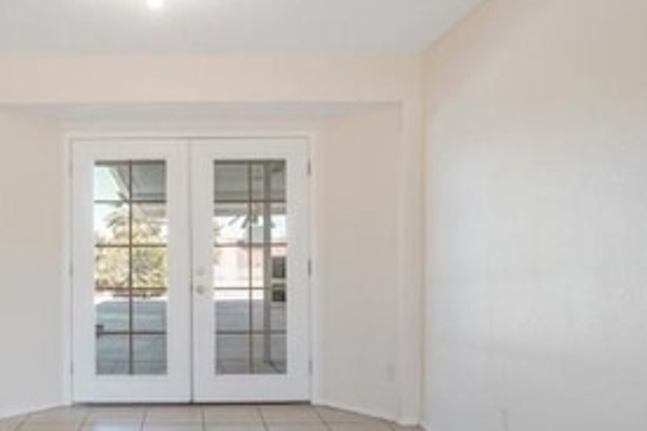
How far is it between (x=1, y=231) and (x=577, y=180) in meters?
3.56

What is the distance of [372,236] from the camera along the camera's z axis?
5.17 m

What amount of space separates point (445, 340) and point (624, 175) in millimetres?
1922

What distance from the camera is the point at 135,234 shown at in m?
5.26

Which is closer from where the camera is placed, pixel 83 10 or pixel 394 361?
pixel 83 10

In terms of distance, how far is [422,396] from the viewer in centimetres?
488

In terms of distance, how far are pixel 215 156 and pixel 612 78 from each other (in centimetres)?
309

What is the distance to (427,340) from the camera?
480 centimetres

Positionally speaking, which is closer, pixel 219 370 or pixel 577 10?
pixel 577 10

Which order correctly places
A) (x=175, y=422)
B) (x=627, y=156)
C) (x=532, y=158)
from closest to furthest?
(x=627, y=156)
(x=532, y=158)
(x=175, y=422)

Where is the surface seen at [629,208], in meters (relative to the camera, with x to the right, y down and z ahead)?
(1.05, -0.02, 2.81)

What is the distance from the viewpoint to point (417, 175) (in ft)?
16.2

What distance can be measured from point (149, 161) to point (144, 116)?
1.22ft

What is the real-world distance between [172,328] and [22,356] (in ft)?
3.70

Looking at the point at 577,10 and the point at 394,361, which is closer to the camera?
the point at 577,10

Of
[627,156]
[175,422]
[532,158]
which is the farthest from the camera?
[175,422]

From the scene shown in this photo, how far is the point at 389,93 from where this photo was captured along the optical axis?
4.98 m

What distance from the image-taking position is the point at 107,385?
5189 mm

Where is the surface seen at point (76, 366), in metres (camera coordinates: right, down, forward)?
(-1.88, 1.14, 5.15)

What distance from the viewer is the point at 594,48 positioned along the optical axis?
9.96ft

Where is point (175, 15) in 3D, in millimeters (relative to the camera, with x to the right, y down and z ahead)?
(-838, -1109, 3926)

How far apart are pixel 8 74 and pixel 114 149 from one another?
3.31 feet

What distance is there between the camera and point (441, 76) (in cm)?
467
